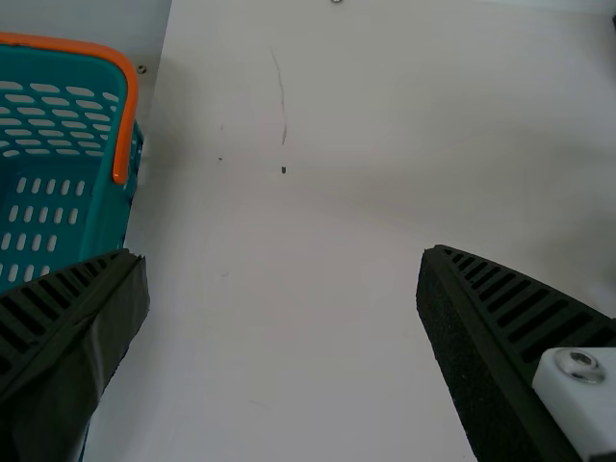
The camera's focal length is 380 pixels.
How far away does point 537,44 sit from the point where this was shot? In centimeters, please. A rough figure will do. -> about 40 cm
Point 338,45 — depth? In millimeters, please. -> about 385 mm
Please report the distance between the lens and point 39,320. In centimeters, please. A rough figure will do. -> about 8 cm
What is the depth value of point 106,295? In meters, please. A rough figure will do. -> about 0.09 m
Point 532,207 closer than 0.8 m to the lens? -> yep
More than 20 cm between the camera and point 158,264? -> yep
